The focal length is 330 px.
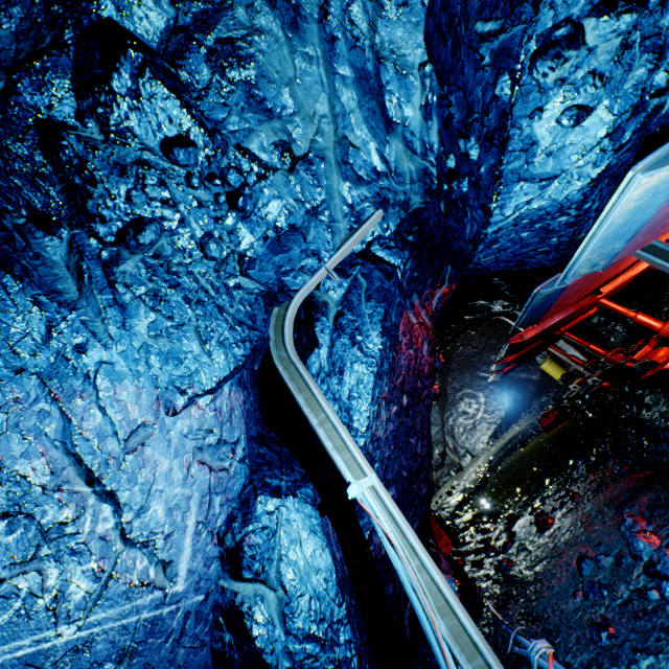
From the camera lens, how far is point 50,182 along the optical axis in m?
1.85

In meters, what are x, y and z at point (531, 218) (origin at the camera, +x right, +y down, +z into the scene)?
(1.45, -0.85, 2.46)

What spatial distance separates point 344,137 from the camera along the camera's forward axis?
8.48 ft

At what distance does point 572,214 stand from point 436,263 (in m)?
1.66

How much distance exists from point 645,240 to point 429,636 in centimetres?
374

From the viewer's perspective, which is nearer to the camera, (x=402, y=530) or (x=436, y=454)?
(x=402, y=530)

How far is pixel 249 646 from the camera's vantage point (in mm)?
2119

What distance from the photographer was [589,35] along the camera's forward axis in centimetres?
152

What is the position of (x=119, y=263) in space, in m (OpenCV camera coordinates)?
(-1.34, -0.44, 2.09)

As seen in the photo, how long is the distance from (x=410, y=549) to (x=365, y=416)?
3.53 feet

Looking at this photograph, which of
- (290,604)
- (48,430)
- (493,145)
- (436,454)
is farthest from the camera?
(436,454)

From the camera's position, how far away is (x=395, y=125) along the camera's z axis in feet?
8.09

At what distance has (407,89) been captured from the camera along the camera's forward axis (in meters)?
2.26

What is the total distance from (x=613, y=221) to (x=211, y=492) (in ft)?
11.5

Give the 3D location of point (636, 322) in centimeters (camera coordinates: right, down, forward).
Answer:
(615, -25, 682)

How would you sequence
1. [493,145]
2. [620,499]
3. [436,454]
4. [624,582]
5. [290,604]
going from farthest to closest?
[436,454]
[620,499]
[624,582]
[290,604]
[493,145]

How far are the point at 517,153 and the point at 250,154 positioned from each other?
1.77 metres

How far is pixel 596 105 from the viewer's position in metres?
1.82

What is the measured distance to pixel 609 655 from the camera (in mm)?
2406

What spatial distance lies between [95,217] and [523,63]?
7.96 ft

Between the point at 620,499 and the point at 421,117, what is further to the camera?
the point at 620,499

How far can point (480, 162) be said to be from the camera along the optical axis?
221 cm
